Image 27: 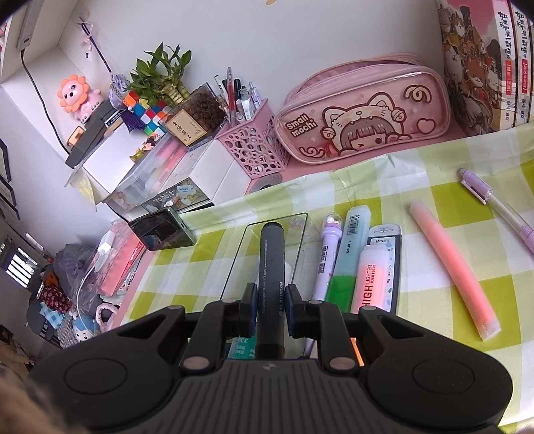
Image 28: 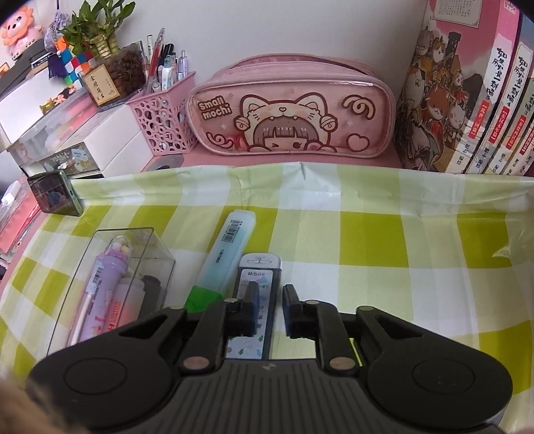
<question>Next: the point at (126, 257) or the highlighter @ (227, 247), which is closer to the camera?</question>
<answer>the point at (126, 257)</answer>
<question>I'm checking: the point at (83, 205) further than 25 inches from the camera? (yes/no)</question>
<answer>no</answer>
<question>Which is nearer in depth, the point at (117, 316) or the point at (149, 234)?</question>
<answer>the point at (117, 316)</answer>
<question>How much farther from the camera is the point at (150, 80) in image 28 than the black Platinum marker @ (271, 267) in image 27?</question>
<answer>3.5 inches</answer>
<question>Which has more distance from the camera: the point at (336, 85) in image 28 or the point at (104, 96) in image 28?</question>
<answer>the point at (104, 96) in image 28</answer>
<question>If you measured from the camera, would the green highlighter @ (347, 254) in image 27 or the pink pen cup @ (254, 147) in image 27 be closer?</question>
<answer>the green highlighter</answer>
